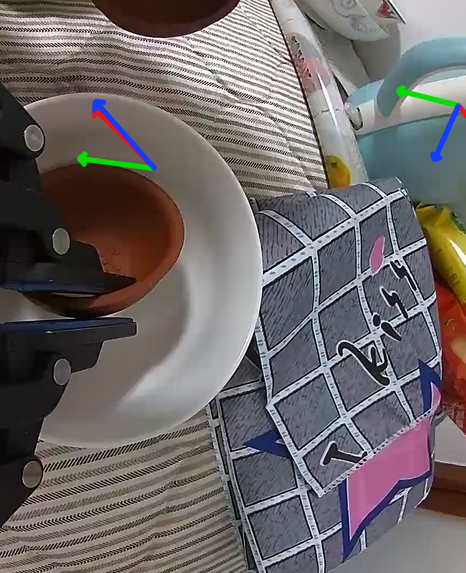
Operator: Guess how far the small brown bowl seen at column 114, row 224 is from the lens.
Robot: The depth of the small brown bowl seen at column 114, row 224 is 12.0cm.
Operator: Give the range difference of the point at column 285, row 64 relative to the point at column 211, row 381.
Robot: The point at column 285, row 64 sits deeper in the scene than the point at column 211, row 381, by 14.9cm.
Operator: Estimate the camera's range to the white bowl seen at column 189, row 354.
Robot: The scene depth at the white bowl seen at column 189, row 354 is 12.7cm.
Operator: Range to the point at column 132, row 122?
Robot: The depth of the point at column 132, row 122 is 11.1cm.
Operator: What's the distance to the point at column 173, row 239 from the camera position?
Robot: The distance from the camera to the point at column 173, row 239 is 12.2cm.
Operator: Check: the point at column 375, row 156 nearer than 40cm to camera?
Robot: yes
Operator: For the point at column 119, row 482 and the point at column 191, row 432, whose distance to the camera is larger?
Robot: Of the point at column 119, row 482 and the point at column 191, row 432, the one sitting further away is the point at column 191, row 432.
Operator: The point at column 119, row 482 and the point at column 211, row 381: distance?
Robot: From the point at column 119, row 482 to the point at column 211, row 381 it is 8.7cm.
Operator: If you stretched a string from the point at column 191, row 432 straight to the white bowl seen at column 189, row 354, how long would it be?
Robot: A straight line from the point at column 191, row 432 to the white bowl seen at column 189, row 354 would be 7.1cm long.
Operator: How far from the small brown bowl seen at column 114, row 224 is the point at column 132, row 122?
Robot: Measured in 3D, the distance from the point at column 132, row 122 to the small brown bowl seen at column 114, row 224 is 4.1cm.
